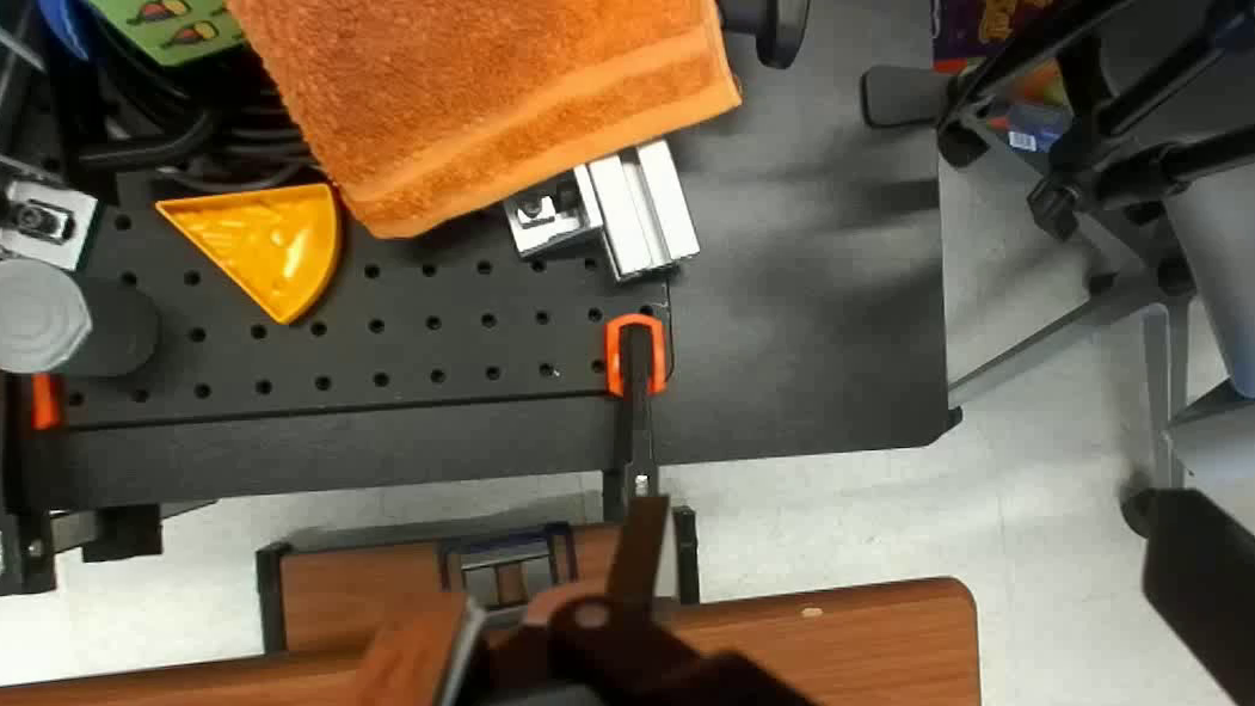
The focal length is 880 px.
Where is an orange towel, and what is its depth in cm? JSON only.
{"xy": [508, 109], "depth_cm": 36.8}
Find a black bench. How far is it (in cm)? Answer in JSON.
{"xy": [805, 357], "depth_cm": 47.5}
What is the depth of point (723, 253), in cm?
46.3
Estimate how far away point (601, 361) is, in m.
0.447
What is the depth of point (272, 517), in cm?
117.0
